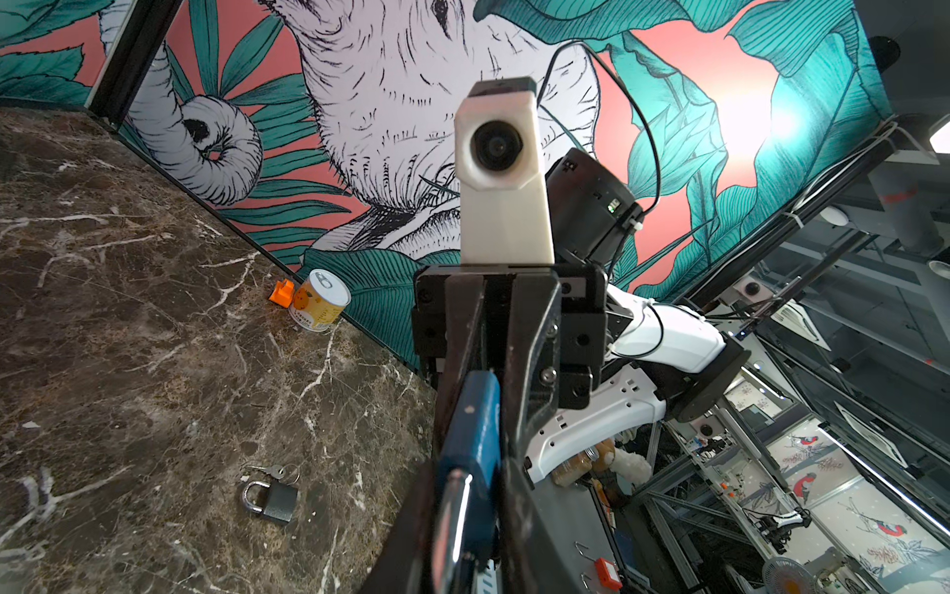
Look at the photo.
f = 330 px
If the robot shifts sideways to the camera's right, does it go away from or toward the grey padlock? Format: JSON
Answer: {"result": "away from"}
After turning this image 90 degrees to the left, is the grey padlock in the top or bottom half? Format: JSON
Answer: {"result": "bottom"}
